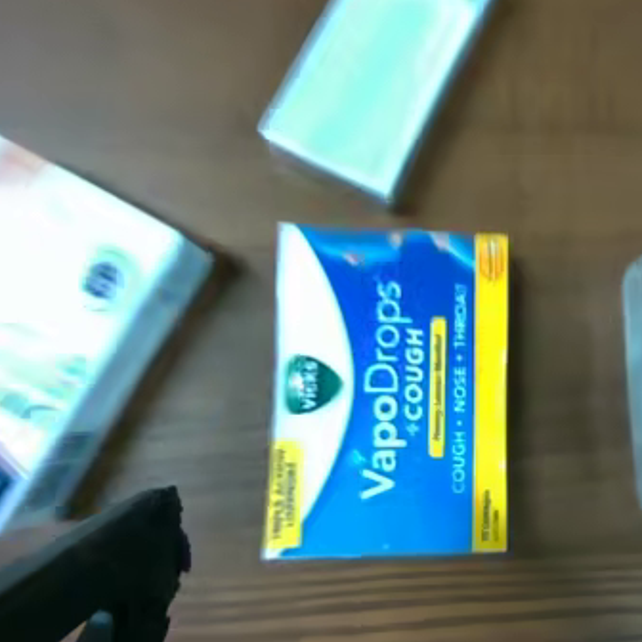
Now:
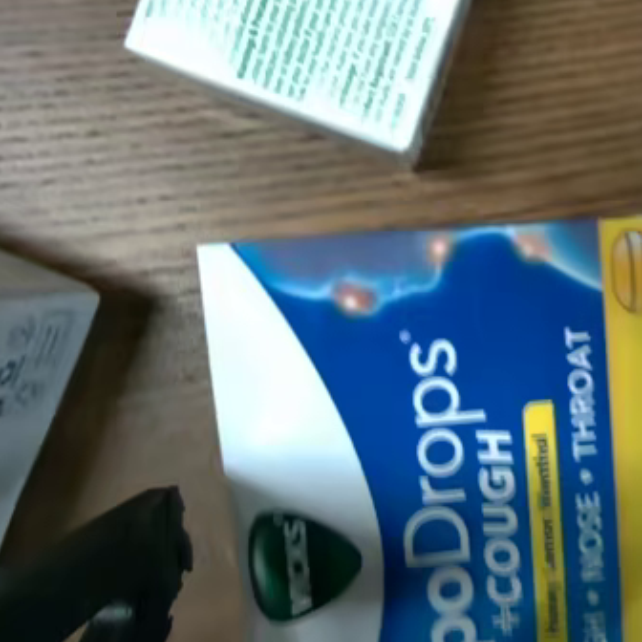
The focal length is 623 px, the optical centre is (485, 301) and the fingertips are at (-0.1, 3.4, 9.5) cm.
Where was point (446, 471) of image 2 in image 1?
[389, 345]
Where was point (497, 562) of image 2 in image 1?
[411, 396]
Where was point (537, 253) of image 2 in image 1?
[445, 246]
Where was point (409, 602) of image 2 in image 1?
[363, 412]
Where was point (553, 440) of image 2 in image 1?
[444, 337]
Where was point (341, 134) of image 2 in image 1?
[355, 184]
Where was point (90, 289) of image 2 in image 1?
[211, 255]
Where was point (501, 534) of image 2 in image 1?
[414, 381]
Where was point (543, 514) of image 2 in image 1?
[436, 374]
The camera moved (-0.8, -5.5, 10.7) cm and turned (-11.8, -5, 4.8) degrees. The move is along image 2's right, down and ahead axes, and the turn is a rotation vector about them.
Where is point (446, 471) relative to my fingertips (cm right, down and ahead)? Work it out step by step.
Match in image 1: (389, 345)
Lens distortion: small
Without the rotation = (389, 345) rotated by (11.8, 5, -4.8) degrees = (442, 222)
Disparity in y = 222 − 471 = -249 px
Pixels from centre = 222 − 301 = -79 px
Depth = (focal length × move down − pixels from centre × move ahead) ÷ disparity = (623 × (-5.5) − (-79) × 10.7) ÷ (-249) = (-3426.5 − (-845.3)) ÷ (-249) = -2581.2 ÷ (-249) = 10.4 cm
Right of the camera = (x − centre x) × depth ÷ focal length = (446 − 485) × 10.4 ÷ 623 = -0.7 cm
Down from the camera = (y − centre y) × depth ÷ focal length = (471 − 301) × 10.4 ÷ 623 = 2.8 cm
Offset = (right, down, depth) − fingertips = (-0.7, 2.8, 10.4) − (-0.1, 3.4, 9.5) = (-0.6, -0.6, 0.9) cm
Between the fingers? maybe
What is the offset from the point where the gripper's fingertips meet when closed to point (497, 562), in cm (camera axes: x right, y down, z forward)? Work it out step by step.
Match in image 1: (411, 396)
Lens distortion: small
Without the rotation = (411, 396) rotated by (11.8, 5, -4.8) degrees = (469, 270)
Disparity in y = 270 − 562 = -292 px
Pixels from centre = 270 − 301 = -31 px
Depth = (focal length × move down − pixels from centre × move ahead) ÷ disparity = (623 × (-5.5) − (-31) × 10.7) ÷ (-292) = (-3426.5 − (-331.7)) ÷ (-292) = -3094.8 ÷ (-292) = 10.6 cm
Right of the camera = (x − centre x) × depth ÷ focal length = (497 − 485) × 10.6 ÷ 623 = 0.2 cm
Down from the camera = (y − centre y) × depth ÷ focal length = (562 − 301) × 10.6 ÷ 623 = 4.4 cm
Offset = (right, down, depth) − fingertips = (0.2, 4.4, 10.6) − (-0.1, 3.4, 9.5) = (0.3, 1.0, 1.1) cm
Between the fingers? maybe
